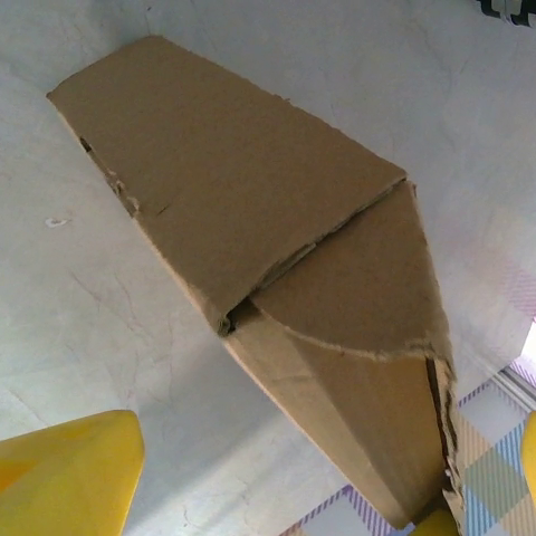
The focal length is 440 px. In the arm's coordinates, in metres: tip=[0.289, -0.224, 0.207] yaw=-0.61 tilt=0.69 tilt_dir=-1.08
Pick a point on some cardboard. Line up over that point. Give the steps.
Cardboard: at (286, 228)
Going straight down, the gripper lands at: (92, 127)
Error right in the image ≈ 0.015 m
Error up in the image ≈ 0.025 m (measured parallel to the ground, though from here the point appears below the landing spot)
Image right, in the arm's axes = (cos(yaw), sin(yaw)) = (cos(-0.61), sin(-0.61)) = (0.820, -0.573)
Image up, in the arm's axes = (-sin(yaw), cos(yaw)) = (0.573, 0.820)
Move = error right × image right + error up × image up = 0.015 × (0.820, -0.573) + 0.025 × (0.573, 0.820) = (0.027, 0.012) m
New position = tip + move = (0.289, -0.224) + (0.027, 0.012) = (0.316, -0.212) m
Distance to move = √(0.027² + 0.012²) = 0.030 m
Lined up before moving (within 0.02 m)? 0.030 ≥ 0.02, so no
